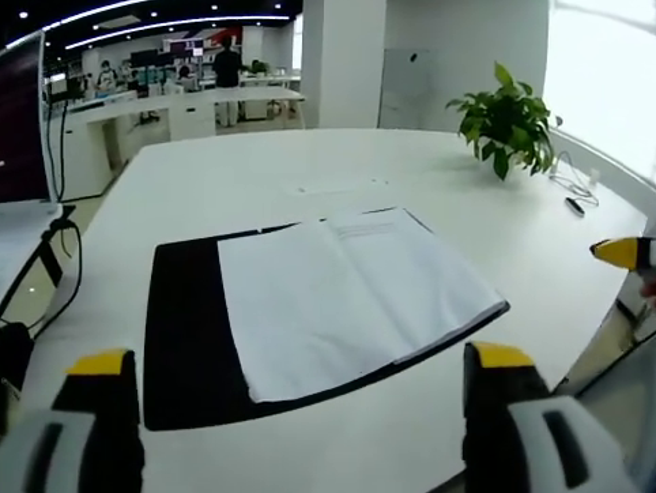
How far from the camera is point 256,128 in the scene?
408.7cm

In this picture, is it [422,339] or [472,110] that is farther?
[472,110]

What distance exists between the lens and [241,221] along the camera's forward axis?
0.516 metres

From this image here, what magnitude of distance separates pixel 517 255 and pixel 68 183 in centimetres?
300.5

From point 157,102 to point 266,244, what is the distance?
2489 millimetres

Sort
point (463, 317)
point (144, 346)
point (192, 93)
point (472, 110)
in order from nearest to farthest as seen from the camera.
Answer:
point (144, 346)
point (463, 317)
point (472, 110)
point (192, 93)

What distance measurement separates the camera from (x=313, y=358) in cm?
29.5

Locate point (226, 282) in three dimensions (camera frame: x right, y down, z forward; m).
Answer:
(-0.140, 0.052, 0.379)

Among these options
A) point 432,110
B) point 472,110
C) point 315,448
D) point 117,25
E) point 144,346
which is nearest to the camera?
point 315,448

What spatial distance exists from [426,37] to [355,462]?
12.345ft

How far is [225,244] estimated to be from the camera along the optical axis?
45.0 cm

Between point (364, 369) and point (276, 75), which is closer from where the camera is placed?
point (364, 369)

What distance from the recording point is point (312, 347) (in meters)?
0.306

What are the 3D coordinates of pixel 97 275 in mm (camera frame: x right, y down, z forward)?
(-365, 57, 349)

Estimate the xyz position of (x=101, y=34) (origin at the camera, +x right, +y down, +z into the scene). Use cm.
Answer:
(-489.8, -457.6, 343.2)

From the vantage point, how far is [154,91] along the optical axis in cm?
408.8

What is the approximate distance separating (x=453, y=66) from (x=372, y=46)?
0.921 metres

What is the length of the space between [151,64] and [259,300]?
18.959 ft

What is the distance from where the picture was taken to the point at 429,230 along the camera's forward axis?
535 mm

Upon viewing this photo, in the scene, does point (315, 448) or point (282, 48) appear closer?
point (315, 448)

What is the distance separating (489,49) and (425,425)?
3.075m

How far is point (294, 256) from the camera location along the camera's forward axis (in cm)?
43.2

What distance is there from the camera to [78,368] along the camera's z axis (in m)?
0.063
